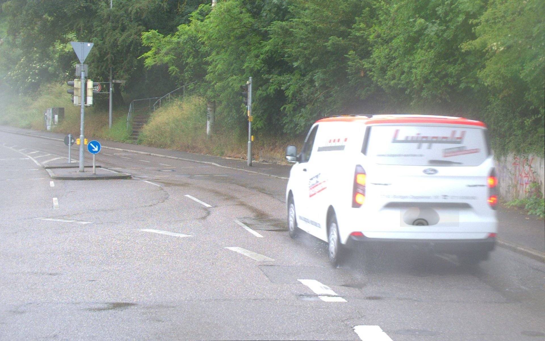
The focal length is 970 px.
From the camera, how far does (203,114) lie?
47.2m

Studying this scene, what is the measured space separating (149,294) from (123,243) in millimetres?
4808

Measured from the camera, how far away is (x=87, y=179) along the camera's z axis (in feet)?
97.5

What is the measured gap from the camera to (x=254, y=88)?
3627cm

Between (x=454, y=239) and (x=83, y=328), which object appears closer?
(x=83, y=328)

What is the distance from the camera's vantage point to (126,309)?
9.32 meters

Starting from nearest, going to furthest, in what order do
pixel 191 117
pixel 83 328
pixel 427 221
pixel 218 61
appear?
pixel 83 328 → pixel 427 221 → pixel 218 61 → pixel 191 117

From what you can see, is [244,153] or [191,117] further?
[191,117]

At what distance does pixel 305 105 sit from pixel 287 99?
1.06 meters

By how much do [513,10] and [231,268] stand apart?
29.7 ft

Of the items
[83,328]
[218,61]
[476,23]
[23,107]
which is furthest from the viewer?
[23,107]

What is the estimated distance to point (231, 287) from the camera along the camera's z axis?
1075cm

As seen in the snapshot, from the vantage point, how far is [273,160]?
128ft

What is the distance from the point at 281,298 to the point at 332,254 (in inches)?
133

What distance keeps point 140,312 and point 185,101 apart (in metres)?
42.5

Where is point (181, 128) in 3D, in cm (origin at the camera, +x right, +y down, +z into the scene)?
(-430, -185, 4674)

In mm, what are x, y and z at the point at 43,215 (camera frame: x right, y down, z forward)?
(-4622, 979, 19743)

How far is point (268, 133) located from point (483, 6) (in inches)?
813

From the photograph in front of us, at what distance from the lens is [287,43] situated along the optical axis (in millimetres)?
35881

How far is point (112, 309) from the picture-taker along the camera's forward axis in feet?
30.6

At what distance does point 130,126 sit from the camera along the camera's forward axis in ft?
171

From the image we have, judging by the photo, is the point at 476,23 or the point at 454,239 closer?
the point at 454,239

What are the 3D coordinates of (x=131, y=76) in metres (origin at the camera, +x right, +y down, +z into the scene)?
(-7.73, -5.00, 54.10)
